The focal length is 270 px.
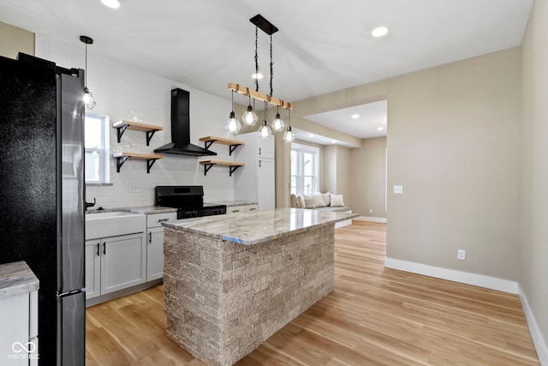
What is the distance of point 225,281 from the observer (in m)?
1.73

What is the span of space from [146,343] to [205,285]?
2.48 ft

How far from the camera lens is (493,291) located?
298 centimetres

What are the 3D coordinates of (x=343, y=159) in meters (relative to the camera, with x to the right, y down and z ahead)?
(2.26, -0.75, 8.70)

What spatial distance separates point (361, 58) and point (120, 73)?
2.97m

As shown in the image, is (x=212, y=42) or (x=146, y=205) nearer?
(x=212, y=42)

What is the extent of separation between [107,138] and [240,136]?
7.06 feet

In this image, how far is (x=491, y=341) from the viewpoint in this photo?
2.04 meters

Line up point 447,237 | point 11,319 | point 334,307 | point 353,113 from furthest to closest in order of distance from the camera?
point 353,113
point 447,237
point 334,307
point 11,319

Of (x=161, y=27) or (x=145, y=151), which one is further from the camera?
(x=145, y=151)

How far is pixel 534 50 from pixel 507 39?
0.75 m

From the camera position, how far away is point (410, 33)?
2682 mm

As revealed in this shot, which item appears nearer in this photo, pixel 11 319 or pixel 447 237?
pixel 11 319

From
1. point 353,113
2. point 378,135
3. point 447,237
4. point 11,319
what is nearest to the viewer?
point 11,319

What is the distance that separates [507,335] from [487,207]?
4.84 feet

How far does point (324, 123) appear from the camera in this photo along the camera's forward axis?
6.60 m

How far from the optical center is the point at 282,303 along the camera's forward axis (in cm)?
223

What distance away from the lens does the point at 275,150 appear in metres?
5.23

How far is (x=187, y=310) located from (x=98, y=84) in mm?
2792

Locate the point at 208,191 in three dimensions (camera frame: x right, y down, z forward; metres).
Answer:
(-1.08, 0.14, 4.43)

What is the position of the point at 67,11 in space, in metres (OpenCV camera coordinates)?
(-1.80, -1.49, 2.34)

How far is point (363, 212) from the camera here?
862 centimetres

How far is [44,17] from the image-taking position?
7.92ft
